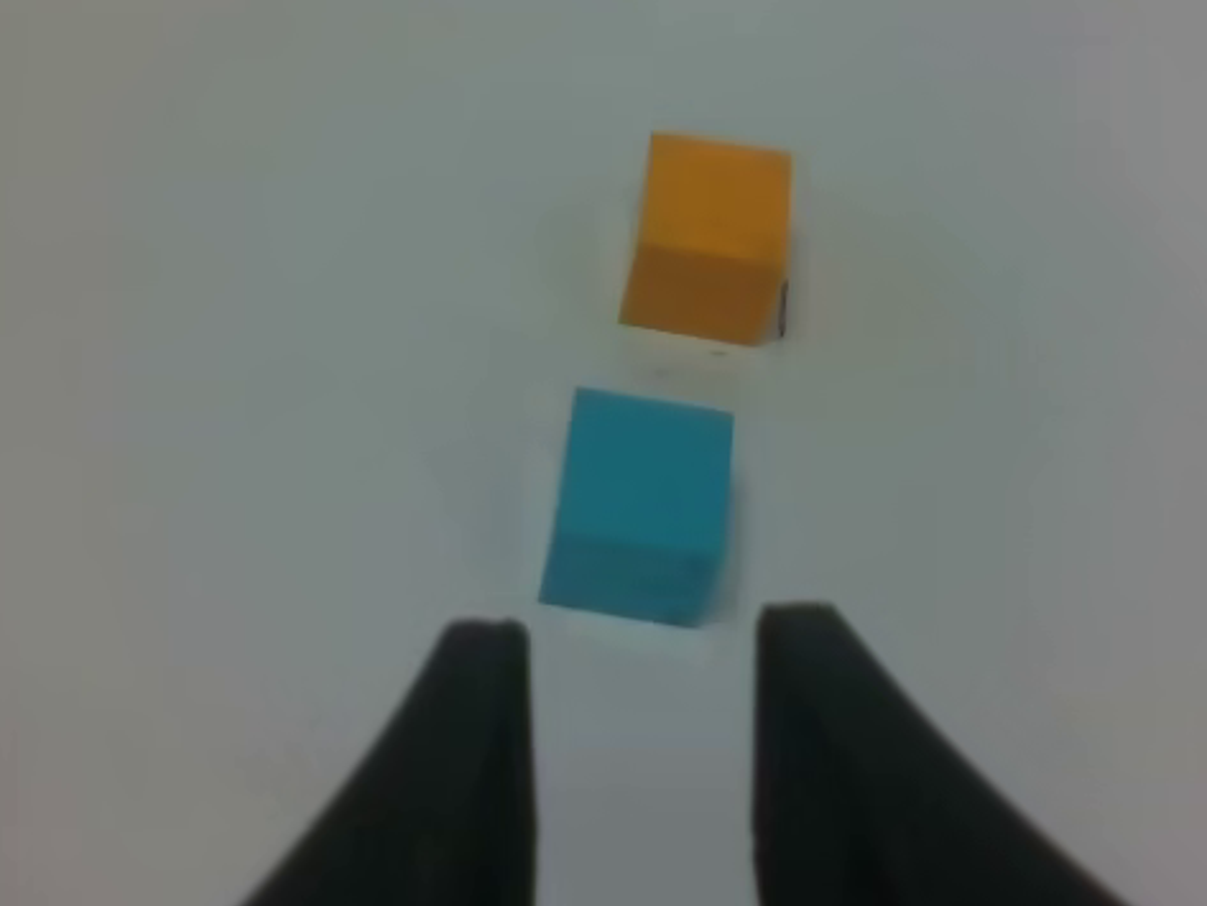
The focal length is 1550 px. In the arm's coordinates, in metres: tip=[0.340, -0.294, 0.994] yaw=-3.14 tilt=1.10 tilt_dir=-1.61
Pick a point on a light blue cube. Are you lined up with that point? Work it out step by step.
Light blue cube: pixel (636, 504)
Going straight down, the gripper lands: below the image
Error right in the image ~ 0.034 m
Error up in the image ~ 0.141 m
Image right, in the arm's axes = (cos(yaw), sin(yaw)) = (cos(-3.14), sin(-3.14)) = (-1.000, -0.002)
Image up, in the arm's axes = (-sin(yaw), cos(yaw)) = (0.002, -1.000)
Move = error right * image right + error up * image up = 0.034 * (-1.000, -0.002) + 0.141 * (0.002, -1.000) = (-0.034, -0.141) m
Goal = tip + move = (0.340, -0.294) + (-0.034, -0.141) = (0.306, -0.435) m
Length of the move = sqrt((-0.034)**2 + (-0.141)**2) = 0.145 m
Lined up (within 0.02 m)? 0.145 >= 0.02, so no
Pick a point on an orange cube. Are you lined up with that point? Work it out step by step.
Orange cube: pixel (710, 236)
Going straight down, the gripper lands: below the image
Error right in the image ~ 0.057 m
Error up in the image ~ 0.221 m
Image right, in the arm's axes = (cos(yaw), sin(yaw)) = (cos(-3.14), sin(-3.14)) = (-1.000, -0.002)
Image up, in the arm's axes = (-sin(yaw), cos(yaw)) = (0.002, -1.000)
Move = error right * image right + error up * image up = 0.057 * (-1.000, -0.002) + 0.221 * (0.002, -1.000) = (-0.057, -0.221) m
Goal = tip + move = (0.340, -0.294) + (-0.057, -0.221) = (0.283, -0.515) m
Length of the move = sqrt((-0.057)**2 + (-0.221)**2) = 0.228 m
Lined up (within 0.02 m)? 0.228 >= 0.02, so no
